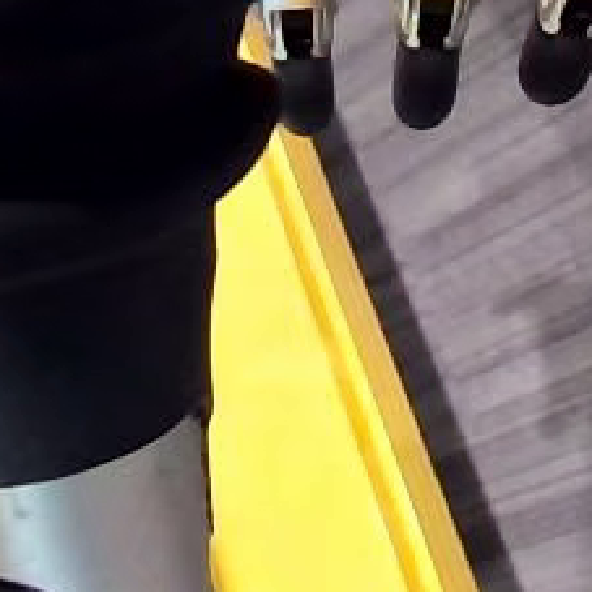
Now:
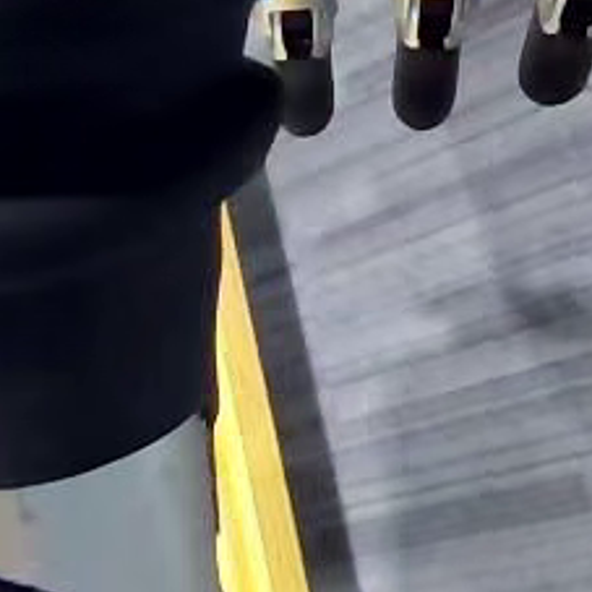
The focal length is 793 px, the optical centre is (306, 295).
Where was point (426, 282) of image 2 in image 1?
[544, 262]
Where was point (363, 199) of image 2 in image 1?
[466, 187]
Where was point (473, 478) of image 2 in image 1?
out of view
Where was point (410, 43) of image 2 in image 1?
on the gripper
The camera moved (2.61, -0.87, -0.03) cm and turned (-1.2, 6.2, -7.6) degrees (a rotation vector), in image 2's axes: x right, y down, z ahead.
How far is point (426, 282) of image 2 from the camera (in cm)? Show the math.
Same point in image 1: (544, 262)
Lens distortion: small
Corrected for the turn = (544, 262) rotated by (1.2, -6.2, 7.6) degrees = (457, 272)
Shift in x = 457 - 426 = 31 px
Pixels from centre = 457 - 306 = 151 px
Depth = (focal length * move right - pixels from centre * move ahead) / shift = (793 * 2.61 - 151 * (-0.03)) / 31 = (2069.73 - (-4.53)) / 31 = 2074.26 / 31 = 66.9 cm
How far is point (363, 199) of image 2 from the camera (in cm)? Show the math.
Same point in image 1: (466, 187)
Lens distortion: small
Corrected for the turn = (466, 187) rotated by (1.2, -6.2, 7.6) degrees = (393, 188)
Shift in x = 393 - 363 = 30 px
Pixels from centre = 393 - 306 = 87 px
Depth = (focal length * move right - pixels from centre * move ahead) / shift = (793 * 2.61 - 87 * (-0.03)) / 30 = (2069.73 - (-2.61)) / 30 = 2072.34 / 30 = 69.1 cm
